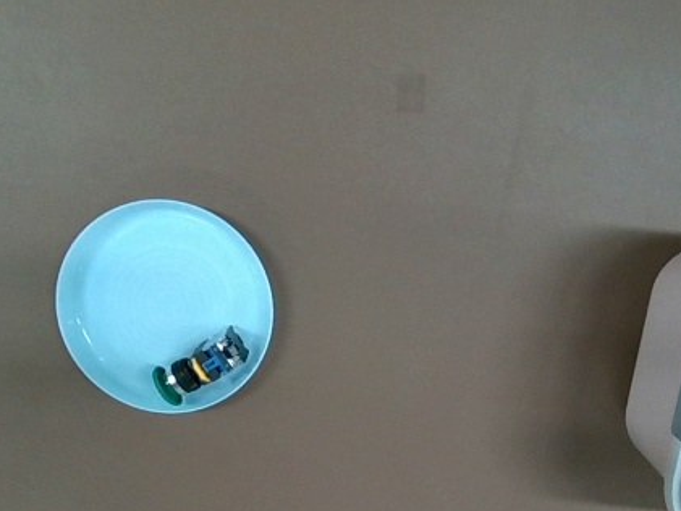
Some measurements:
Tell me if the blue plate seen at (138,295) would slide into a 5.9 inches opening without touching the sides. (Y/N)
N
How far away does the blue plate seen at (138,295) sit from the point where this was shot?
54.3 centimeters
